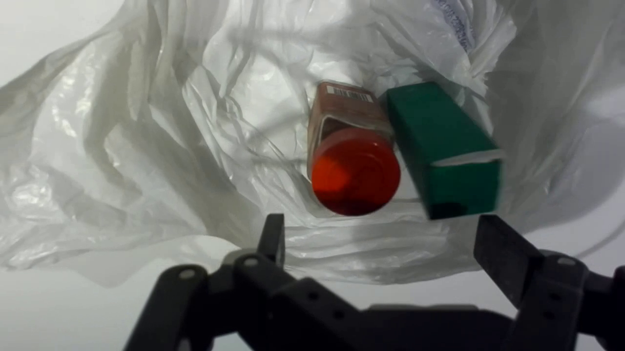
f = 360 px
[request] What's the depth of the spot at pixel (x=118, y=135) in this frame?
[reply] Approximately 0.187 metres.
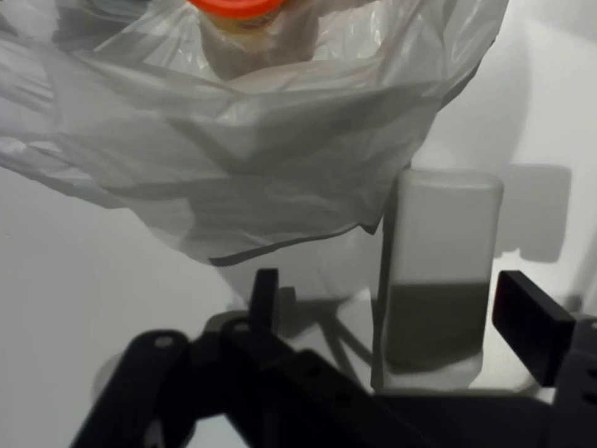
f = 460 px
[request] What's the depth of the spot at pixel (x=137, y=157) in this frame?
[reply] Approximately 0.159 metres.
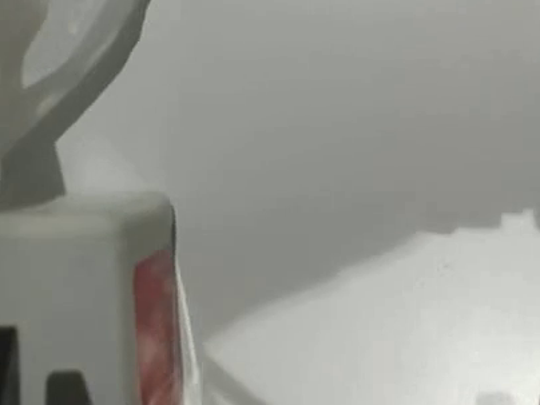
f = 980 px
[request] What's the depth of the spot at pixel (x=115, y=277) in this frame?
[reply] Approximately 0.200 metres.
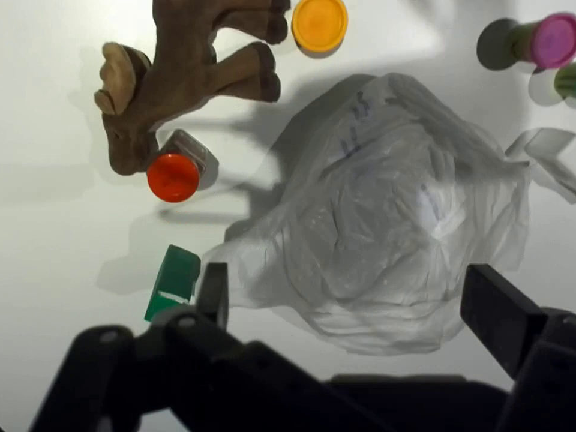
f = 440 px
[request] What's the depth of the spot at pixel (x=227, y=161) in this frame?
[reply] Approximately 0.484 metres.
